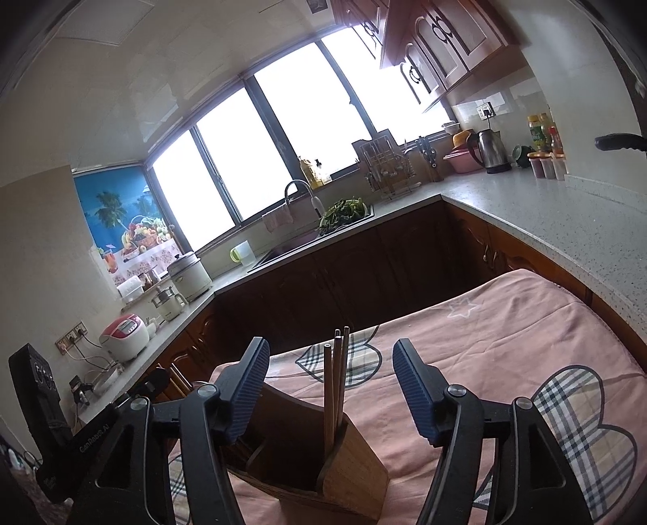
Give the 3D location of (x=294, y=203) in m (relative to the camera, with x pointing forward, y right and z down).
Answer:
(1.703, -0.240, -0.519)

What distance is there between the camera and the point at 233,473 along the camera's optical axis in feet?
0.601

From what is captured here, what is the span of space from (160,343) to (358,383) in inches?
43.41

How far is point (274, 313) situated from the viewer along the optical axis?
1454mm

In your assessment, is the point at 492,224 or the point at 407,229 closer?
the point at 492,224

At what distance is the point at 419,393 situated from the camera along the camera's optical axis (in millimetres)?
80

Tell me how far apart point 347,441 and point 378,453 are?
0.421ft

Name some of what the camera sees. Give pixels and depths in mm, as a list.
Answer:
- wooden utensil holder [352, 473]: 152 mm

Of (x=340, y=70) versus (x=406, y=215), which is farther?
(x=340, y=70)

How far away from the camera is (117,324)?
943mm

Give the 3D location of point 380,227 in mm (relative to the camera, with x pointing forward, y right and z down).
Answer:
(1157, 245, -238)

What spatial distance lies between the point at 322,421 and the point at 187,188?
2.439 metres

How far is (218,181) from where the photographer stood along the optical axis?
1.912 metres

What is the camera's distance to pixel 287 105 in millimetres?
1610

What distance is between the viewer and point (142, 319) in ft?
4.442

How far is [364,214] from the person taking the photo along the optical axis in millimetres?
1336

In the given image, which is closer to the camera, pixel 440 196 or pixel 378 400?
pixel 378 400

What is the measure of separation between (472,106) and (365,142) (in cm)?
77.2
